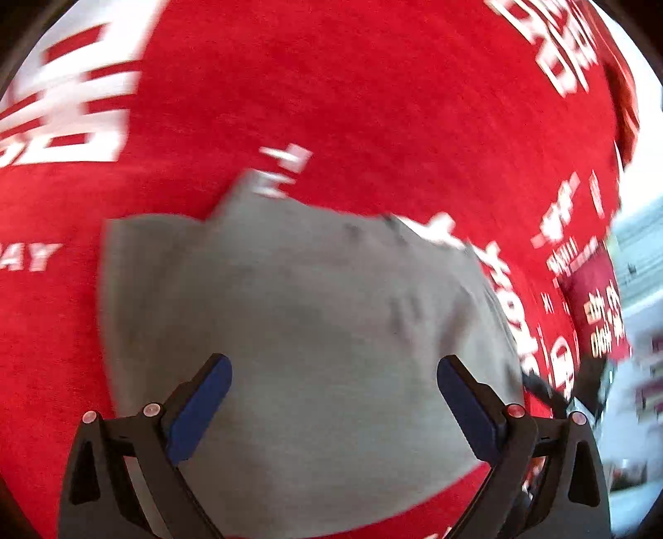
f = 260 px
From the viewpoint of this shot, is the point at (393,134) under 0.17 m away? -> No
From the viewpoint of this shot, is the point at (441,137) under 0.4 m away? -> Yes
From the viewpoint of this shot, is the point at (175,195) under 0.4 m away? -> Yes
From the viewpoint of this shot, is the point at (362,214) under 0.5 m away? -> Yes
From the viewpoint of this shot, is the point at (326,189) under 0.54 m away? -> Yes
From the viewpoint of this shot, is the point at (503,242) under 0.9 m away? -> Yes
